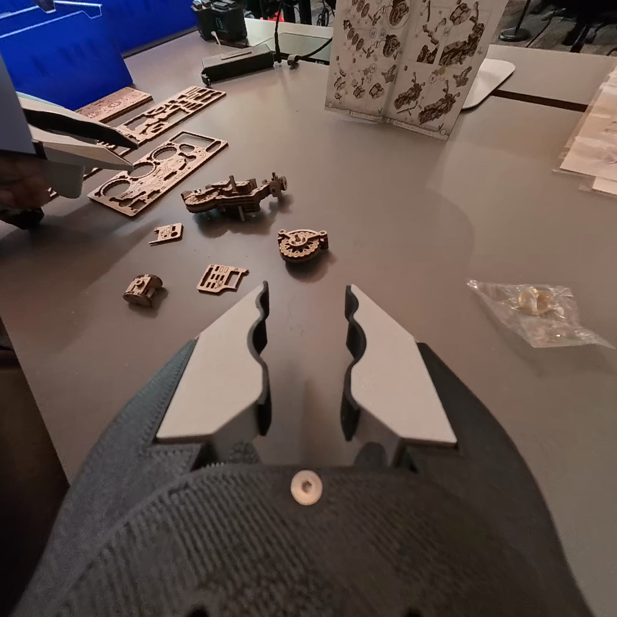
The small barrel-shaped block @ (142, 289) is less than 46 centimeters from camera, true? Reply YES or NO.
Answer: YES.
Which is farther out, the wooden wheel assembly @ (302, 245) or the spot at pixel (120, 254)?
Answer: spot at pixel (120, 254)
Give me the range from the camera to the spot at pixel (369, 326). (Unit: cm) No need to be exact.
Answer: 10
Which one is more distant from the lens: the spot at pixel (408, 44) or the spot at pixel (176, 58)?
Answer: spot at pixel (176, 58)
the spot at pixel (381, 209) further than 10 centimeters from cam
Reply YES or NO.
Answer: YES.
The spot at pixel (583, 607) and the spot at pixel (546, 6): which one is nearer to the camera?
Answer: spot at pixel (583, 607)
What's the as-the-crow-flies distance from the small barrel-shaped block @ (142, 289) to the wooden wheel assembly @ (302, 245) (cm)? No need to be exact.
Answer: 13
Any idea how far the spot at pixel (408, 44) is from the spot at pixel (176, 58) (cm)? No need to be exact.
Answer: 57
